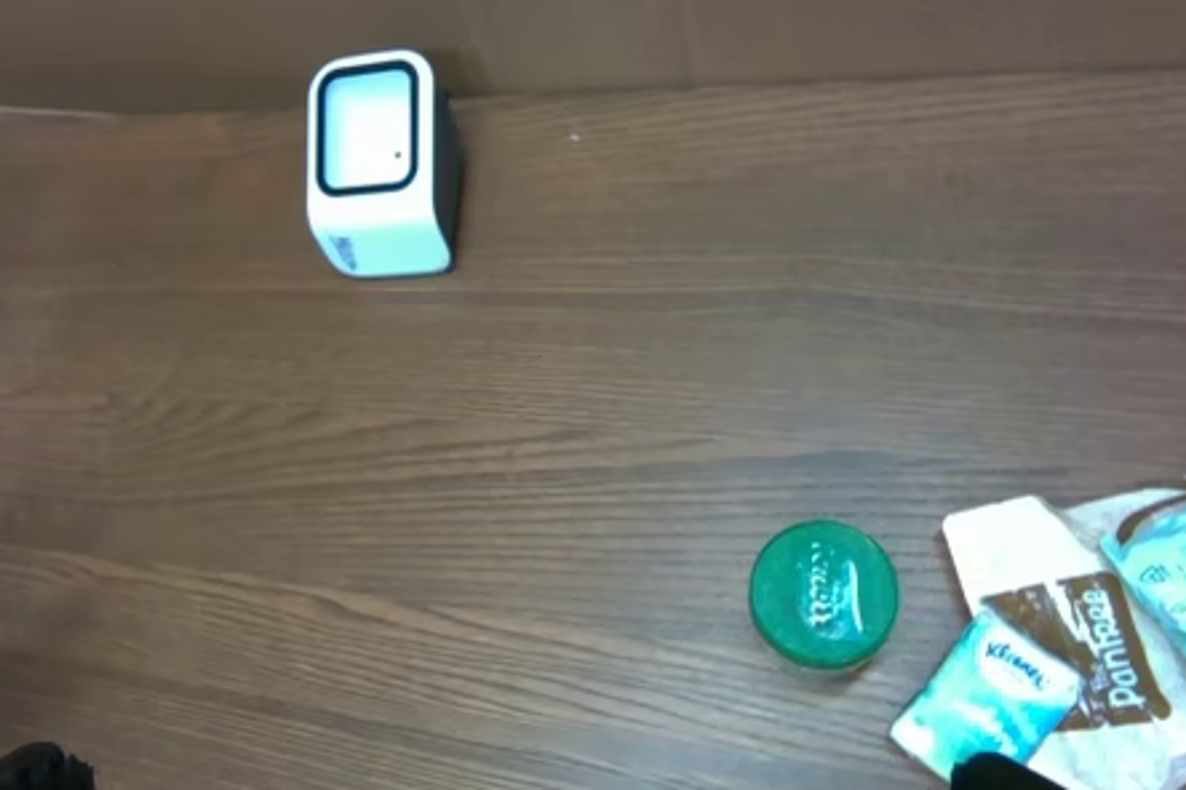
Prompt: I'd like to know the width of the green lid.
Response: 64 millimeters

